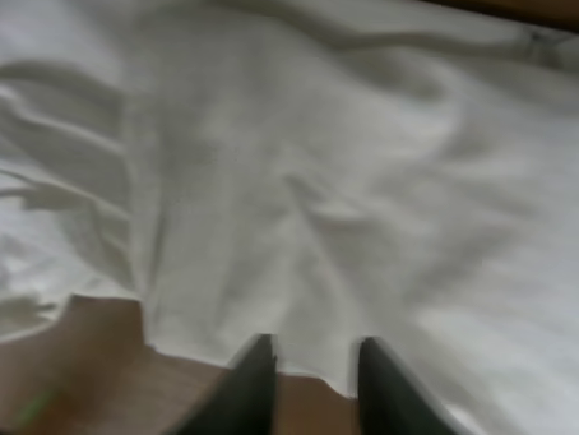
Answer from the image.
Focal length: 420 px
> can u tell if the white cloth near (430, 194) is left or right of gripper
Right.
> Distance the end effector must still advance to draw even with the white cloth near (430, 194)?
5.7 cm.
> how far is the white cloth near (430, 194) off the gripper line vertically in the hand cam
Up by 1.6 cm.
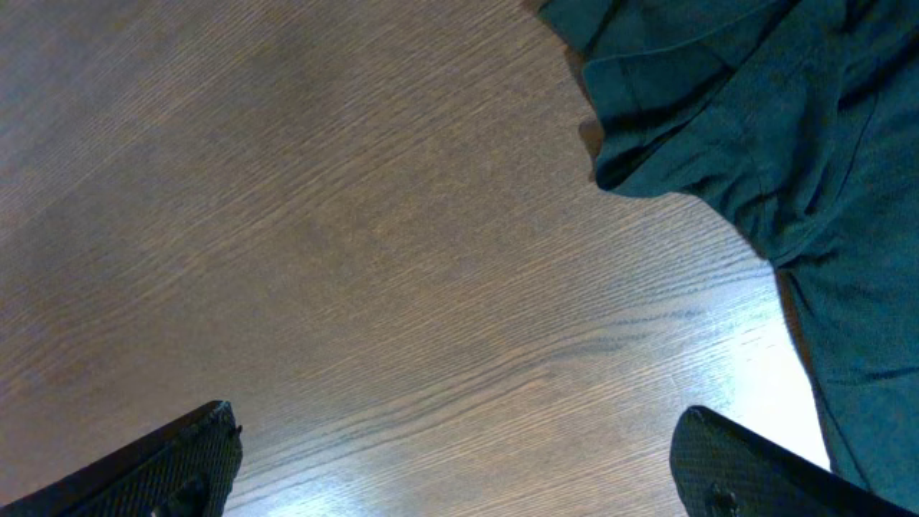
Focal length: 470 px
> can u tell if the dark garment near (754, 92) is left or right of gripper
Right.
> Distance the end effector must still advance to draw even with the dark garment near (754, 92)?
18.1 cm.
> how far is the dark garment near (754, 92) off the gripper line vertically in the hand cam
Up by 4.9 cm.
